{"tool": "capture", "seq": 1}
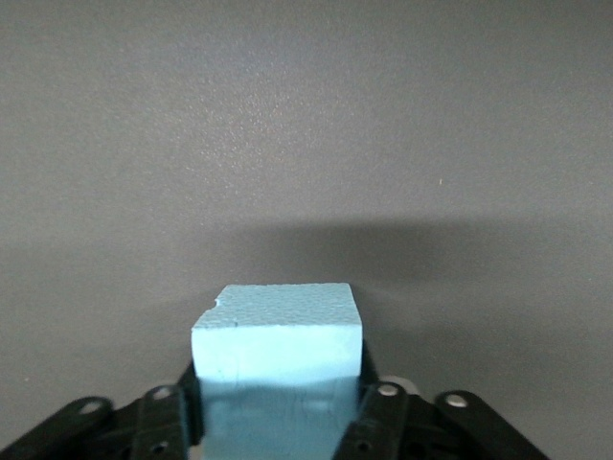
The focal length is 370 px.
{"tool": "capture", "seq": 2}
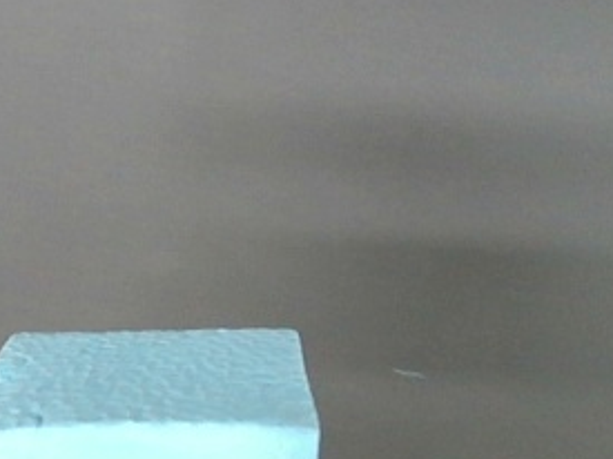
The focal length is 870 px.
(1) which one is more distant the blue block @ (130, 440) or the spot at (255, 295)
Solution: The spot at (255, 295).
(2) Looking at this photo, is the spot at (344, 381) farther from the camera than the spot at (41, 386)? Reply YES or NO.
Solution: YES.
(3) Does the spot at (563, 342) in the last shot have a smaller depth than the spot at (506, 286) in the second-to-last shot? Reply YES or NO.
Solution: NO.
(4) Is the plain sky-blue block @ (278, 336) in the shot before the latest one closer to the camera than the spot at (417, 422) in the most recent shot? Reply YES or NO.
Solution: YES.
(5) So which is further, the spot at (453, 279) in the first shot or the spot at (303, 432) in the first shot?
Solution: The spot at (453, 279) in the first shot.
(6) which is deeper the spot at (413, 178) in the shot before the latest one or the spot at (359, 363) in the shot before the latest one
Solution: The spot at (413, 178) in the shot before the latest one.
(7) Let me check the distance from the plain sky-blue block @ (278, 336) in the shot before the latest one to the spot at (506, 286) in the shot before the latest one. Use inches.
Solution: 4.5 in.
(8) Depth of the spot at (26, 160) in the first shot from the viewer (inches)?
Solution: 6.7 in.
